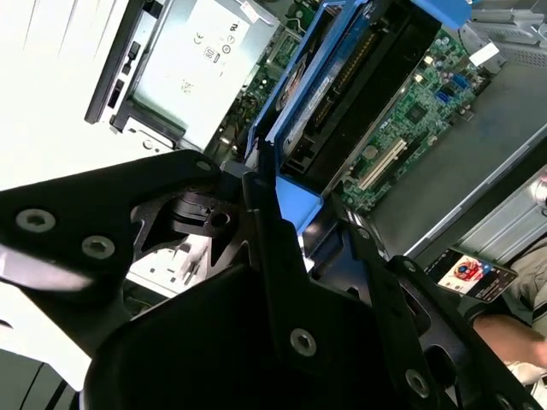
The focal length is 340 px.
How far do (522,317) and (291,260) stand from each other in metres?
0.923

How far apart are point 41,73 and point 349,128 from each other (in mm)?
465

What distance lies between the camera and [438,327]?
10.2cm

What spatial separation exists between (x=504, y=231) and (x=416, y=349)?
56.9cm

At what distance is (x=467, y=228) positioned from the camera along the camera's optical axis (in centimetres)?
32.9

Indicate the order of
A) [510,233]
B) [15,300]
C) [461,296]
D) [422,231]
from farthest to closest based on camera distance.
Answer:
[461,296]
[510,233]
[422,231]
[15,300]

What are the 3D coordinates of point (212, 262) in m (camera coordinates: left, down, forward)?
(0.019, 0.019, 0.107)

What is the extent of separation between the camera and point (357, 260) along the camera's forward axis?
108mm

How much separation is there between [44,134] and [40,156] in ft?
0.127

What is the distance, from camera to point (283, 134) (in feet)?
0.515

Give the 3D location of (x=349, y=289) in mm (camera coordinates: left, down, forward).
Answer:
(-24, 27, 104)

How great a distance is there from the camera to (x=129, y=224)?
0.075 metres

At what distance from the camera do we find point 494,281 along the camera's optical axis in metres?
0.571

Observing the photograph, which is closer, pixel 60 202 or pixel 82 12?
pixel 60 202

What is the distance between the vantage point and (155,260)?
56.6 cm

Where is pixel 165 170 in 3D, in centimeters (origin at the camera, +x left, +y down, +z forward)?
(3.0, -0.9, 9.7)

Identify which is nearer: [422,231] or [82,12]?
[422,231]

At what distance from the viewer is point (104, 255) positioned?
0.066 metres

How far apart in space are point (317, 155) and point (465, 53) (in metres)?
0.360

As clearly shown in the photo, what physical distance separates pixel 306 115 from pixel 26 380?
1.282 metres

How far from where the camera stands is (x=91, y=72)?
10.53 inches

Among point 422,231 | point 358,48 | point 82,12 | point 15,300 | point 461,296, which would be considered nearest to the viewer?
point 15,300

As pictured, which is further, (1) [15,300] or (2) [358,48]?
(2) [358,48]
